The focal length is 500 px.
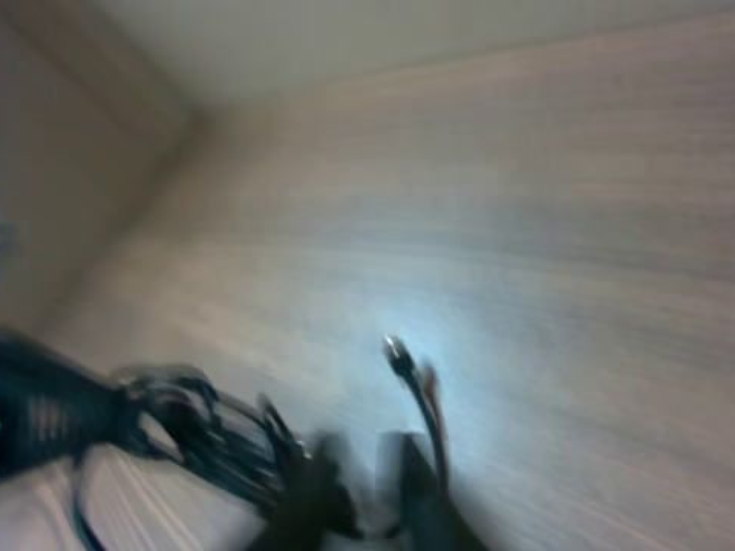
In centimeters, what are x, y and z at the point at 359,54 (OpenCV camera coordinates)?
(-1.0, -27.3, 60.9)

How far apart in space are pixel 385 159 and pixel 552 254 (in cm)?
22.4

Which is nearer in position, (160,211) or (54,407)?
(54,407)

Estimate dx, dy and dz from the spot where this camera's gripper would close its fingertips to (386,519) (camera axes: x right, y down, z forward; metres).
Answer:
(0.011, 0.114, 0.205)

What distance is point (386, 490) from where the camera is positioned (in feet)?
1.025

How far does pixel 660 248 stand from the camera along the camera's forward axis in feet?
0.980

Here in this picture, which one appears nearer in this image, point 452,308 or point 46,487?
point 452,308

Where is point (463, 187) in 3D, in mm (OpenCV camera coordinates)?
(81, -75, 421)

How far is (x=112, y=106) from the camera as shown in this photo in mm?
835

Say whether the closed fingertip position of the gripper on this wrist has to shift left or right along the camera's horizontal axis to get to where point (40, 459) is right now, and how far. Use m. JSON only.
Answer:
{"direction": "left", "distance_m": 0.148}

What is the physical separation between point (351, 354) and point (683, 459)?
227mm

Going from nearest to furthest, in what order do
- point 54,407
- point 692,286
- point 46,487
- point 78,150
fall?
point 54,407 → point 692,286 → point 46,487 → point 78,150

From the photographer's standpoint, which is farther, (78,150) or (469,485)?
(78,150)

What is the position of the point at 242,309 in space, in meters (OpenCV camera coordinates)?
(-0.125, 0.035, 0.500)

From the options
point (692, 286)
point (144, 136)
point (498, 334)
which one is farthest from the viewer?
point (144, 136)

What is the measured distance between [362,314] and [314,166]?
238 mm

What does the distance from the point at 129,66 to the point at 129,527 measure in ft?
2.429

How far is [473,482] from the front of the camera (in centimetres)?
28.6

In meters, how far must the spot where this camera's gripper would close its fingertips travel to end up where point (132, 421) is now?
0.194

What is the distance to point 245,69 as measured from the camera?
0.756m

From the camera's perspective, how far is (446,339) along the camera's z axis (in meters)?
0.349

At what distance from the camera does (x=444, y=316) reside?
360 mm

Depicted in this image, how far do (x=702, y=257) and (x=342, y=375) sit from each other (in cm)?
25.0

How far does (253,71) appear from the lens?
749mm

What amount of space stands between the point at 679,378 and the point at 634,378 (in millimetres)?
21

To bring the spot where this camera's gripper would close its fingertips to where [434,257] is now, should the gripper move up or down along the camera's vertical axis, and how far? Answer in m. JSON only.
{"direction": "up", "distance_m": 0.049}

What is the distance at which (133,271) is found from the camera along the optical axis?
0.691m
